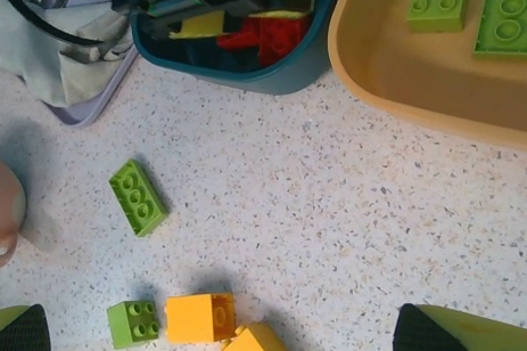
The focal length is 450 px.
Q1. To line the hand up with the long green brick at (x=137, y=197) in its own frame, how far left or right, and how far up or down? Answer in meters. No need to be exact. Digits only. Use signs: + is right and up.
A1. (-0.07, -0.13)

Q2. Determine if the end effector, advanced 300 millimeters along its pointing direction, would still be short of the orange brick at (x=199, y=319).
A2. no

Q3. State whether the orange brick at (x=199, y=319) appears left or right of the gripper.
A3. left

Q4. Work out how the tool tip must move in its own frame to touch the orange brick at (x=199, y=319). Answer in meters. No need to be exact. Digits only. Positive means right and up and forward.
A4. (-0.01, -0.16, 0.16)

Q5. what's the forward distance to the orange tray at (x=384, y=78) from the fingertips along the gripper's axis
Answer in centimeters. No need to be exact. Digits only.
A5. 23

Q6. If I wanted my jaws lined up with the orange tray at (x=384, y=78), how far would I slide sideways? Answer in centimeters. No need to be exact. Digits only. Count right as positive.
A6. 11

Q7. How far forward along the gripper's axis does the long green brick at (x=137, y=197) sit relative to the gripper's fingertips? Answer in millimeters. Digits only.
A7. 268

